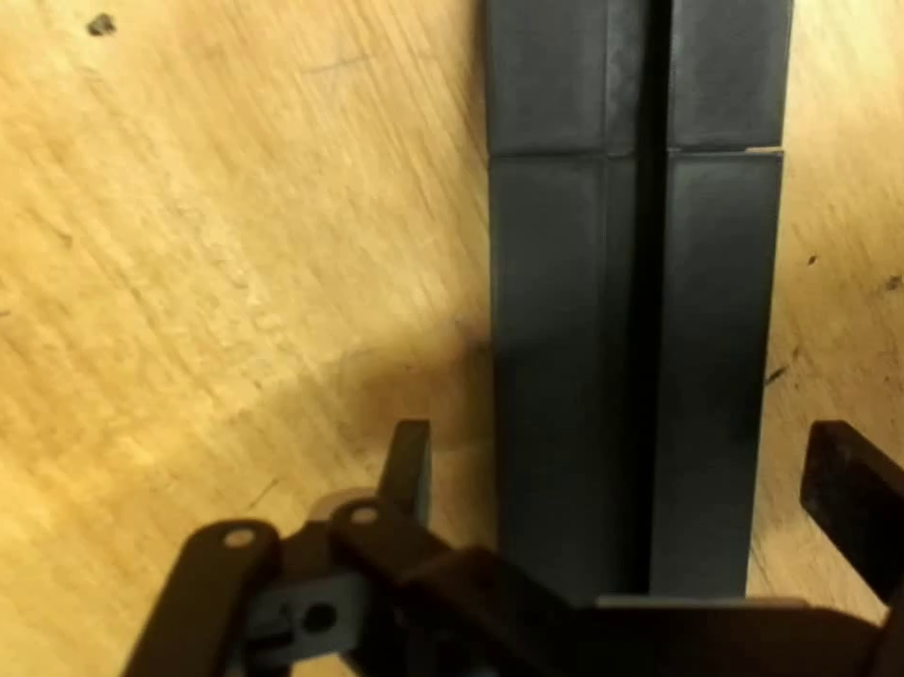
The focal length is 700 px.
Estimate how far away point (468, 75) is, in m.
0.16
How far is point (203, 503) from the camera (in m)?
0.18
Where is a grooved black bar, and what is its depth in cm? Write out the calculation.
Position in the image: (721, 230)
Edges: (660, 371), (762, 377)
Apparent span = √((762 - 660)² + (377 - 371)²) = 102 px
Real span ≈ 2.4 cm
Distance from the camera = focal length · real span / apparent span = 700 · 2.4 / 102 = 16.5 cm
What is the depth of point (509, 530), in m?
0.17
